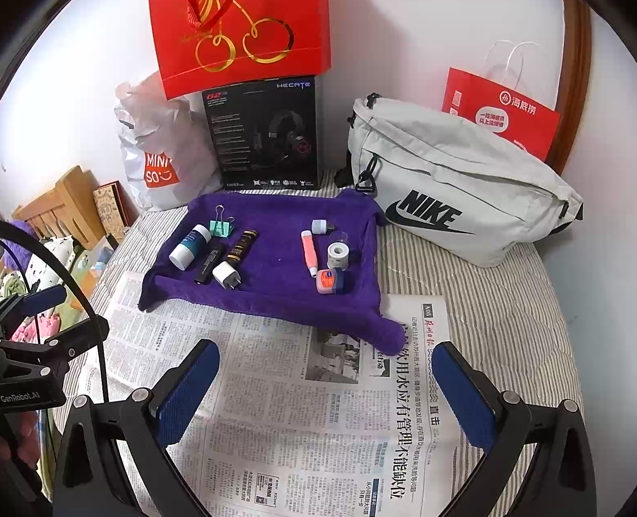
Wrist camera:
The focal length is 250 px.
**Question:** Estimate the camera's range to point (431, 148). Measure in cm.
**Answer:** 32.7

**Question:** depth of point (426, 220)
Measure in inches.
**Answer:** 13.8

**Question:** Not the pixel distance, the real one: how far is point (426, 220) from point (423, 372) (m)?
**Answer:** 0.219

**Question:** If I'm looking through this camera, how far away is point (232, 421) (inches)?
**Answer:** 8.7

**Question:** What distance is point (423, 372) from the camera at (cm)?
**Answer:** 24.9

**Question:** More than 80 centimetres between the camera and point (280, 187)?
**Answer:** No.

